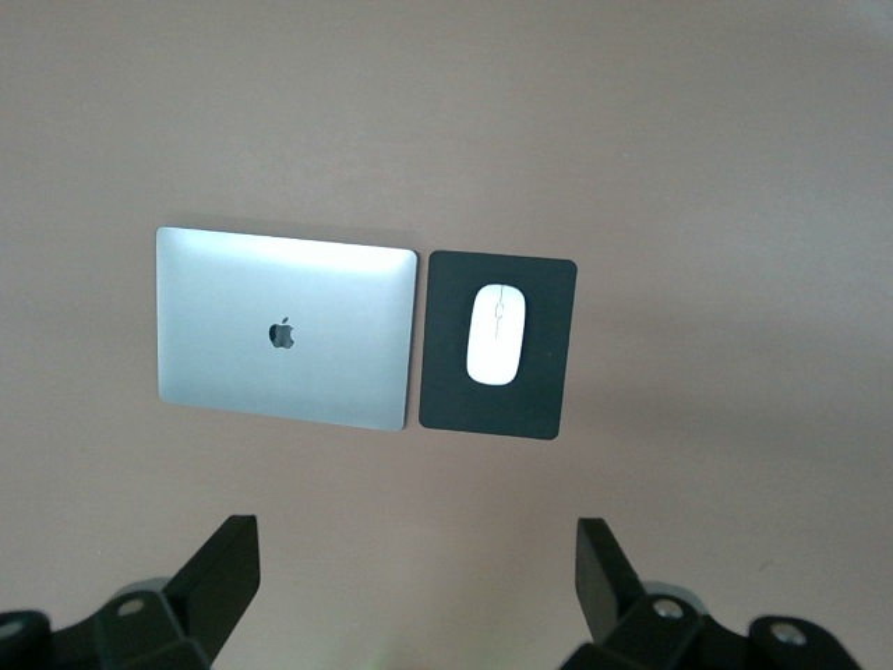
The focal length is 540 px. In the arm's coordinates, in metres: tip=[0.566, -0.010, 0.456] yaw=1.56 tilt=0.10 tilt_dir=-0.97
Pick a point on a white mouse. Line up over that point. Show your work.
White mouse: at (497, 314)
Where the gripper would land: (475, 337)
Error right in the picture: about 0.025 m
Error up in the picture: about 0.025 m
Picture right, in the arm's axes = (cos(yaw), sin(yaw)) = (cos(1.56), sin(1.56)) = (0.011, 1.000)
Picture up, in the arm's axes = (-sin(yaw), cos(yaw)) = (-1.000, 0.011)
Move = error right * picture right + error up * picture up = 0.025 * (0.011, 1.000) + 0.025 * (-1.000, 0.011) = (-0.025, 0.025) m
Goal = tip + move = (0.566, -0.010) + (-0.025, 0.025) = (0.541, 0.015) m
Length of the move = sqrt((-0.025)^2 + 0.025^2) = 0.035 m
Lined up already (within 0.02 m)? 0.035 >= 0.02, so no
